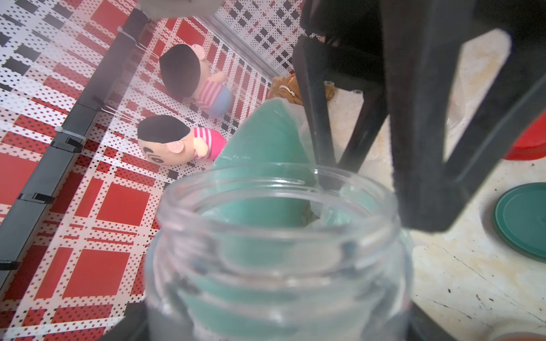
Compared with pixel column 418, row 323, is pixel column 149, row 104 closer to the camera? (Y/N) N
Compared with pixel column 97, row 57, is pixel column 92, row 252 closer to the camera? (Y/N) Y
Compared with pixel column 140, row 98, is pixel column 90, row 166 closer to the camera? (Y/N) Y
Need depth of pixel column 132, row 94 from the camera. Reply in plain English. Somewhere near 0.436 m.
